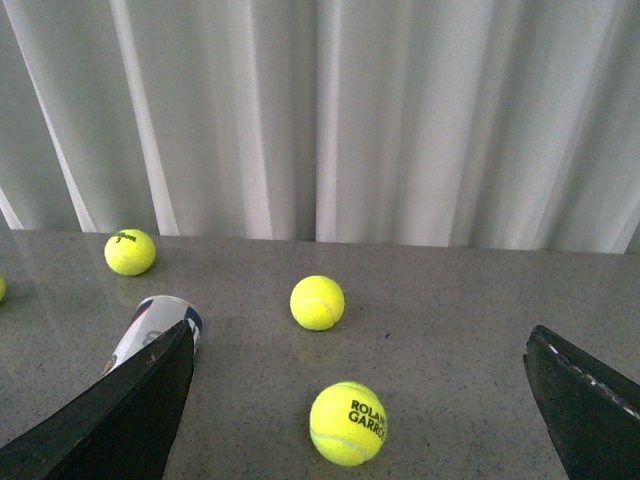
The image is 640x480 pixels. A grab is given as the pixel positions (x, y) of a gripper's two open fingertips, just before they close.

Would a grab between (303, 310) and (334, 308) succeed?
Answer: No

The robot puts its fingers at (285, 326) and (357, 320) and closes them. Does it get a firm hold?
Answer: No

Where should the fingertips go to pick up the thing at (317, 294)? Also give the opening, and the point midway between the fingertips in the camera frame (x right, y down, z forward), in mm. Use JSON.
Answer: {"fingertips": [[283, 307], [351, 301]], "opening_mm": 86, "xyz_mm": [-4, 75, 498]}

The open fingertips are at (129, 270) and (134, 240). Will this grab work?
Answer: Yes

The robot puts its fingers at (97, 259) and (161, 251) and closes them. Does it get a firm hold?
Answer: Yes

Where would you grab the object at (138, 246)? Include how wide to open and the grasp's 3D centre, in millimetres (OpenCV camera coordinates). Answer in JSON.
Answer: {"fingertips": [[99, 257], [160, 251]], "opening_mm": 83, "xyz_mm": [-280, 14, 584]}

